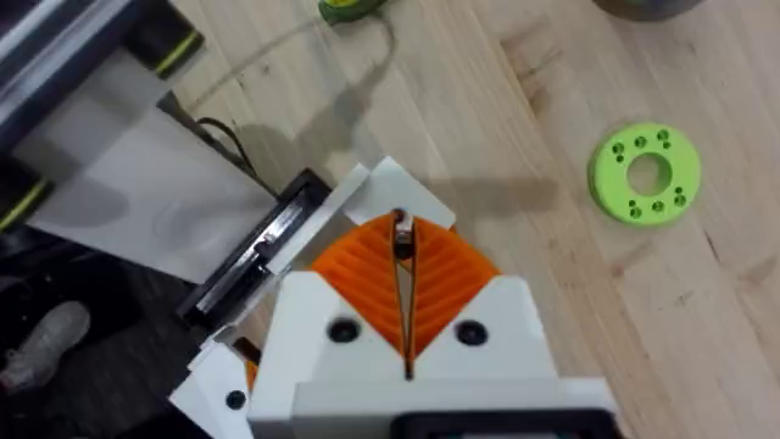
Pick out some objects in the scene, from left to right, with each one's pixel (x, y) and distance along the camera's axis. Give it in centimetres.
1. dark round object: [235, 400]; 23.7 cm
2. dark round object: [343, 331]; 9.7 cm
3. dark round object: [471, 333]; 9.5 cm
4. green plastic object: [678, 183]; 37.7 cm

